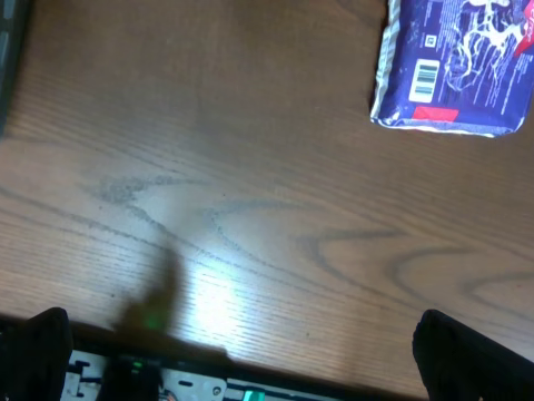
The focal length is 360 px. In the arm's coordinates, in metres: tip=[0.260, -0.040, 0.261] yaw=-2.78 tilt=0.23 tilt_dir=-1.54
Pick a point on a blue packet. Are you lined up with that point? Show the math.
Blue packet: pixel (462, 56)
Spot straight below the gripper: (218, 170)
Gap right in the picture: about 0.204 m
Gap up in the picture: about 0.105 m
Picture right, in the arm's axes = (cos(yaw), sin(yaw)) = (cos(-2.78), sin(-2.78)) = (-0.935, -0.354)
Picture up, in the arm's axes = (-sin(yaw), cos(yaw)) = (0.354, -0.935)
Move = gap right * picture right + gap up * picture up = 0.204 * (-0.935, -0.354) + 0.105 * (0.354, -0.935) = (-0.154, -0.170) m
New position = tip + move = (0.260, -0.040) + (-0.154, -0.170) = (0.106, -0.210) m
Length of the move = sqrt((-0.154)^2 + (-0.170)^2) = 0.229 m
Lined up (within 0.02 m)? 0.229 >= 0.02, so no
